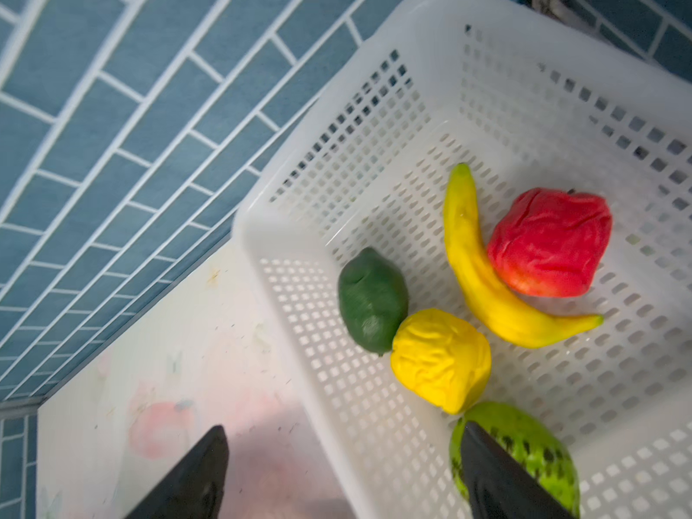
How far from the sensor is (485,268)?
9.24 inches

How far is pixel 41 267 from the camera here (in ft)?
1.23

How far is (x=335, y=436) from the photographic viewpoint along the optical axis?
0.647ft

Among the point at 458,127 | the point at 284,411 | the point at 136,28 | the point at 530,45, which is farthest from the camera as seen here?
the point at 284,411

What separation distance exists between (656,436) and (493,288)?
127 mm

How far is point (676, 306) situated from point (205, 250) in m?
0.54

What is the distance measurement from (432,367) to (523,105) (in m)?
0.19

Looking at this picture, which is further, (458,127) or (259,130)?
(259,130)

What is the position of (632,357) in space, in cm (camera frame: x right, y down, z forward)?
(20.3, 6.5, 21.4)

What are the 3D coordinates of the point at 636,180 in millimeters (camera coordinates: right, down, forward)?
(180, -46, 189)

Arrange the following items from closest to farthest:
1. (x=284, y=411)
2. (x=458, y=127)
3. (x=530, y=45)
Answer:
1. (x=530, y=45)
2. (x=458, y=127)
3. (x=284, y=411)

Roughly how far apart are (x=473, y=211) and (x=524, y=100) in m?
0.08

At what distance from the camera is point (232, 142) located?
0.34 meters

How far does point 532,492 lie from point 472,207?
219 mm

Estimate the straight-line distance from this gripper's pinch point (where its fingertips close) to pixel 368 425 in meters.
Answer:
0.14

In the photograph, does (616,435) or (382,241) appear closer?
(616,435)

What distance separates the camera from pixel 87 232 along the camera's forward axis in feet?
1.18

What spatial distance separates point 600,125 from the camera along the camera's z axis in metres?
0.19

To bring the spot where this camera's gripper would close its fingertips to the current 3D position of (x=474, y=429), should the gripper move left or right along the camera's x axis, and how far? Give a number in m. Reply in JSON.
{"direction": "right", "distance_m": 0.041}

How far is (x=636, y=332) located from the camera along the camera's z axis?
216 mm

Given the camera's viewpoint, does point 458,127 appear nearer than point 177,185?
Yes

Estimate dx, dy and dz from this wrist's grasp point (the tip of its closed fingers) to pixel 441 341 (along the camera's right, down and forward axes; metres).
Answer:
(0.074, 0.004, 0.125)

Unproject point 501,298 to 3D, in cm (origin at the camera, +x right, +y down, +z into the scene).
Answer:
(11.8, 2.8, 22.8)

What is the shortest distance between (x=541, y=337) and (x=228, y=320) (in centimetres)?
36.8

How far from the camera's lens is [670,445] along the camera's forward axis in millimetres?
183

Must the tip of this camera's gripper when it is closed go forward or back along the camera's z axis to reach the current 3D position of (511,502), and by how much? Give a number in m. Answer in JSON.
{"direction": "back", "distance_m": 0.027}

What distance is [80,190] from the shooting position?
311 millimetres
